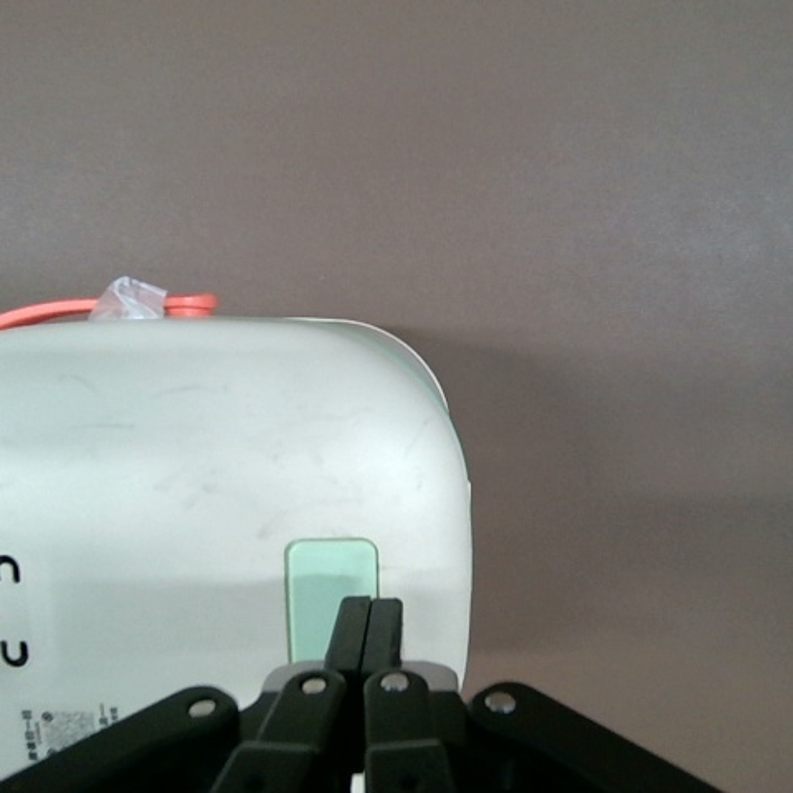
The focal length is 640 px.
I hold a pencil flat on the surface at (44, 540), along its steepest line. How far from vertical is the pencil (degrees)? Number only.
89
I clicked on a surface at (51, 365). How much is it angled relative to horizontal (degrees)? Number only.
30
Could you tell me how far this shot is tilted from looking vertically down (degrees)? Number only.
9
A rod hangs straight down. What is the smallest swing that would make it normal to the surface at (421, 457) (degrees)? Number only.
32
